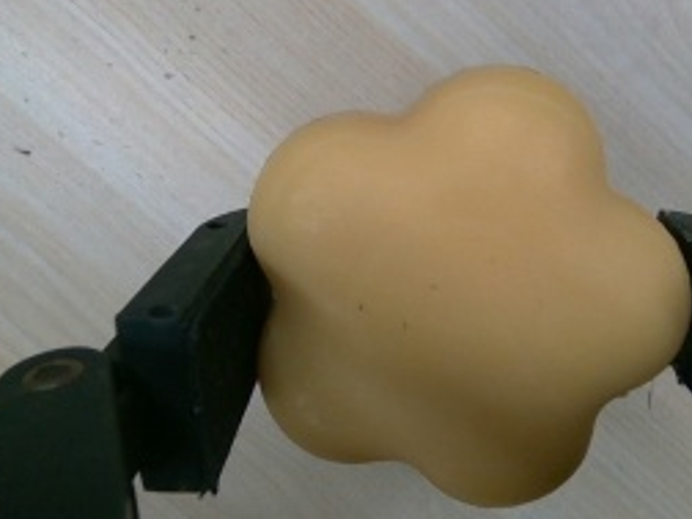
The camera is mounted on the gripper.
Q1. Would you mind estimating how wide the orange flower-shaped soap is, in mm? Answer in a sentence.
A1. For the orange flower-shaped soap, the width is 55 millimetres.

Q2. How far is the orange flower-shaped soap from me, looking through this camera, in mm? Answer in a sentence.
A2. The orange flower-shaped soap sits 68 millimetres from the camera.

